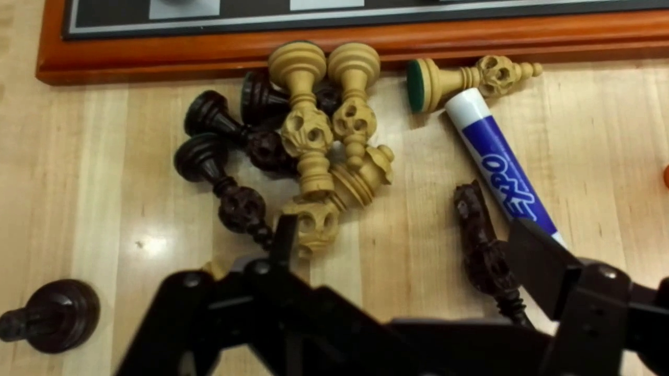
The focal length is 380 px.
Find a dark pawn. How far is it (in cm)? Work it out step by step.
Location: (62, 315)
Opposite edges: (33, 294), (72, 349)
Apparent size = sqrt((72 - 33)**2 + (349 - 294)**2) = 67 px
Actual size ~ 3.5 cm
Distance from the camera = focal length * actual size / apparent size = 380 * 3.5 / 67 = 19.9 cm
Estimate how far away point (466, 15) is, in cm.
19.8
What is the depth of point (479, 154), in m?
0.191
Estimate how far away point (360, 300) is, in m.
0.196
